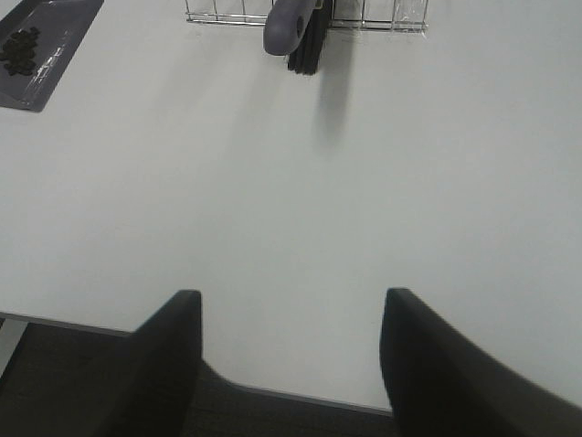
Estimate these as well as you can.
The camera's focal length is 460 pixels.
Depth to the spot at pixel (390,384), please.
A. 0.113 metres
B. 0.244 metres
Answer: A
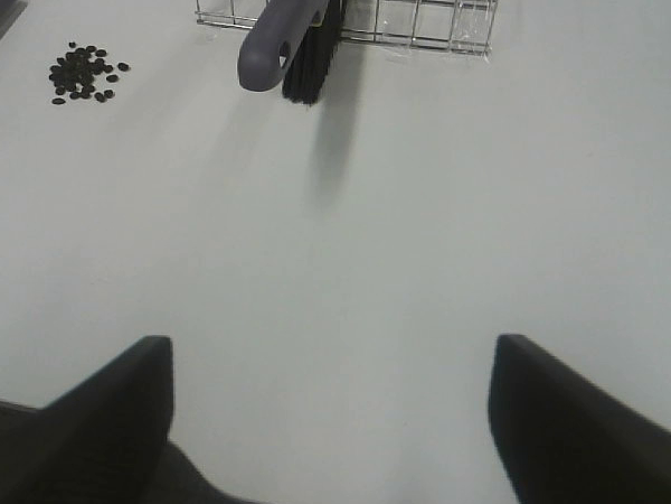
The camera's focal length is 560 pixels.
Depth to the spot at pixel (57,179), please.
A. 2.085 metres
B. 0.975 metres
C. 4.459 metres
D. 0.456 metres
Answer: D
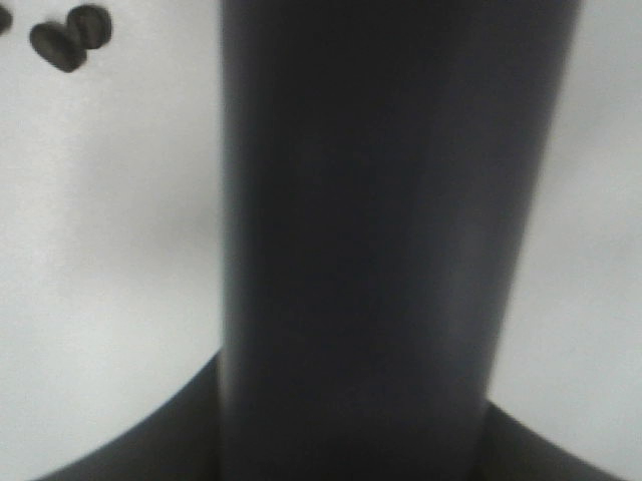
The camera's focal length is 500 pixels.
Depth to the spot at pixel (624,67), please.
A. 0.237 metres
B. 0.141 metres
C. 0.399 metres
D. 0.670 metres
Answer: B
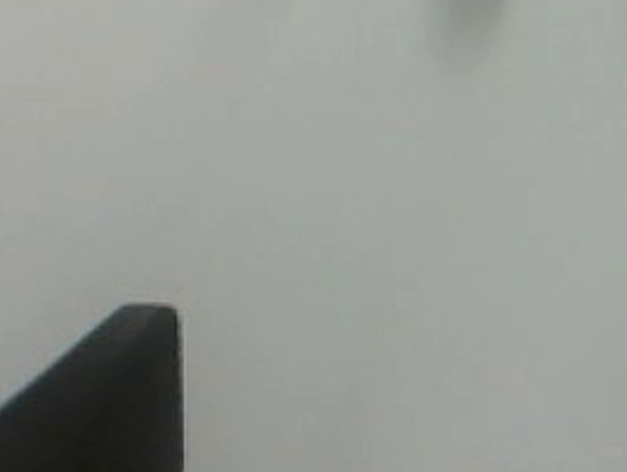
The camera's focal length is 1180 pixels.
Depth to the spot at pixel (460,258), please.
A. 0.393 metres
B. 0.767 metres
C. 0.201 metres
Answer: A
